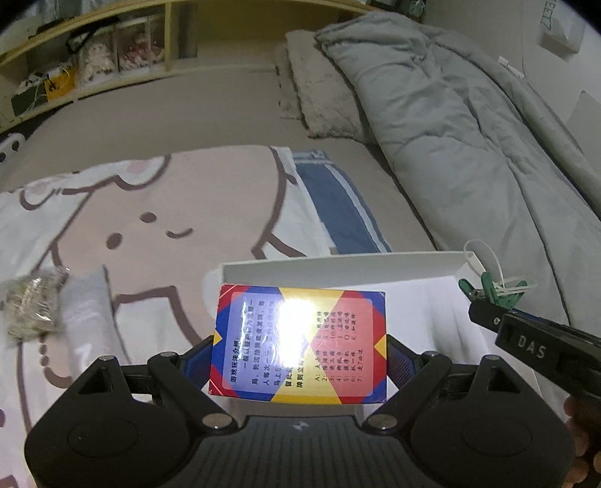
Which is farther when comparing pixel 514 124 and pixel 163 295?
pixel 514 124

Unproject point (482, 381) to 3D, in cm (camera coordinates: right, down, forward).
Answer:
(5.8, 3.4, 7.1)

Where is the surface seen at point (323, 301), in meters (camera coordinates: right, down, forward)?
(0.011, 0.013, 0.137)

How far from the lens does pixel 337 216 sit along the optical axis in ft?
1.20

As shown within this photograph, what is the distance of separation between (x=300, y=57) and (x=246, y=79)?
20.7 cm

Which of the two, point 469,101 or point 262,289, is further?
point 469,101

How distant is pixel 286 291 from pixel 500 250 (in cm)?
31.2

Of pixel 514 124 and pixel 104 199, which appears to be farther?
pixel 514 124

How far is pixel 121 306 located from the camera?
0.25 metres

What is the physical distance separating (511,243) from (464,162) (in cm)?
16.0

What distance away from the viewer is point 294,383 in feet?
0.39

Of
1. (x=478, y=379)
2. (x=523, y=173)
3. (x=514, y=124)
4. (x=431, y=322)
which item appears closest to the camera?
(x=478, y=379)

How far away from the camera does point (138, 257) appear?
0.939 feet

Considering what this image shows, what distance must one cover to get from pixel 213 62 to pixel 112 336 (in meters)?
0.95

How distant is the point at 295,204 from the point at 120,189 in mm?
259

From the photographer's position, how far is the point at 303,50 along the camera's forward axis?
0.54 meters

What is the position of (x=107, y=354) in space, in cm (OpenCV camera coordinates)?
(-17.4, 7.2, 20.3)

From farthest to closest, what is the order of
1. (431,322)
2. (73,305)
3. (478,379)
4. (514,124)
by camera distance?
(514,124) → (431,322) → (73,305) → (478,379)

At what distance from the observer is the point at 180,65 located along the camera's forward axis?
2.255ft

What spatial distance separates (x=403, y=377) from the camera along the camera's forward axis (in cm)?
11.4

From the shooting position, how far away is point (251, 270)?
24.1 cm

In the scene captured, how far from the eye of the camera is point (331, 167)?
43.6 centimetres

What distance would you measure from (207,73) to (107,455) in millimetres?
938
